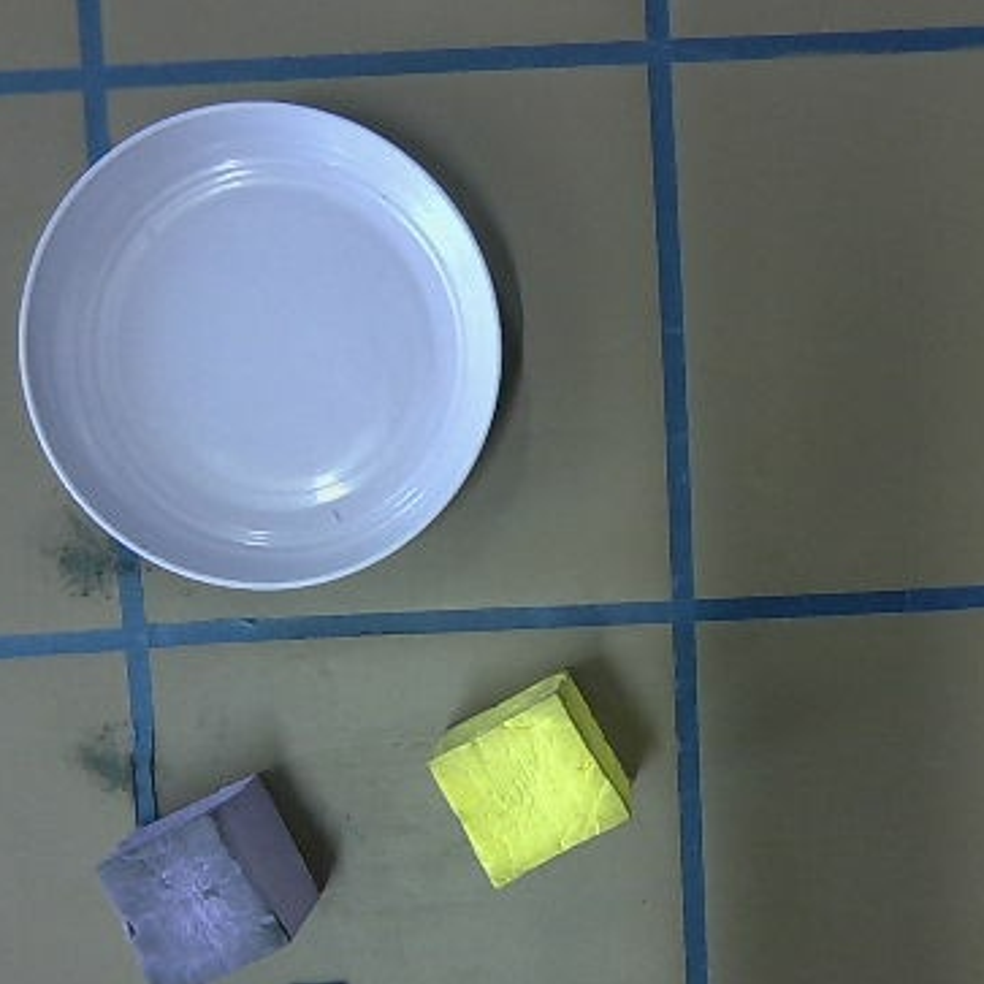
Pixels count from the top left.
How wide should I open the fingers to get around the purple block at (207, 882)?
Approx. 7.6 cm

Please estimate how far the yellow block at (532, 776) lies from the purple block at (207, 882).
Approx. 13.6 cm

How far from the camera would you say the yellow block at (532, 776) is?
Approx. 49.5 cm

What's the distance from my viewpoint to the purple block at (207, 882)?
Approx. 49.8 cm

